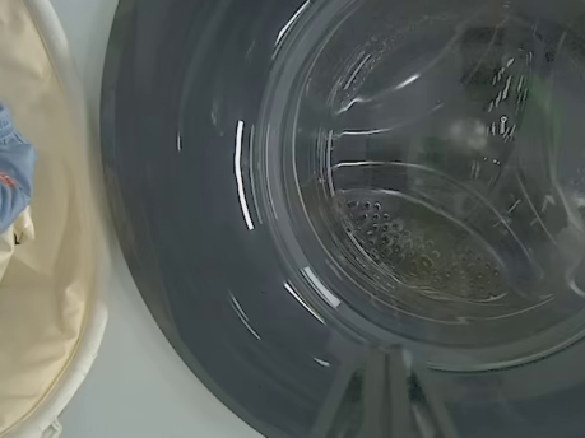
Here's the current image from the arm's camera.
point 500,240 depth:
47.4 cm
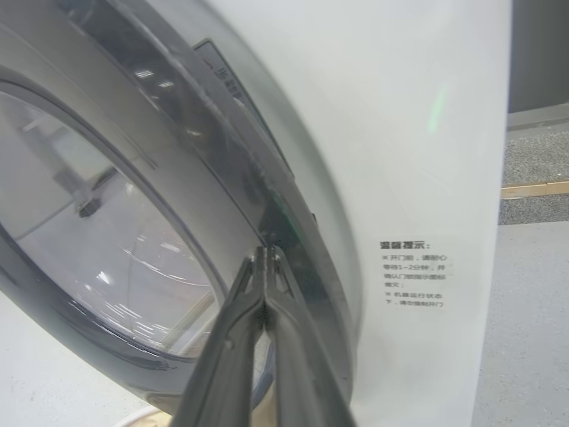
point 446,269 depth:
17.5 cm
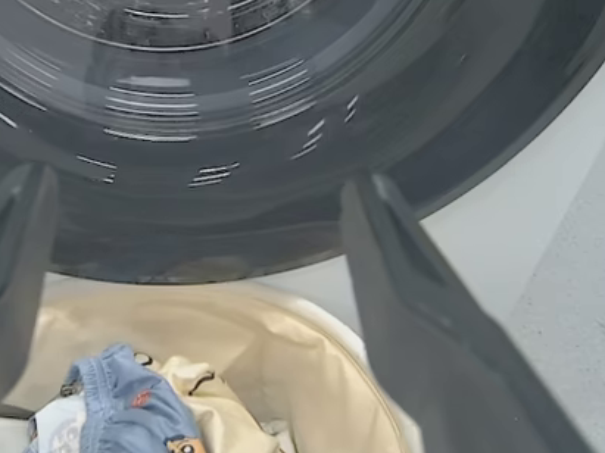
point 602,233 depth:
105.7 cm
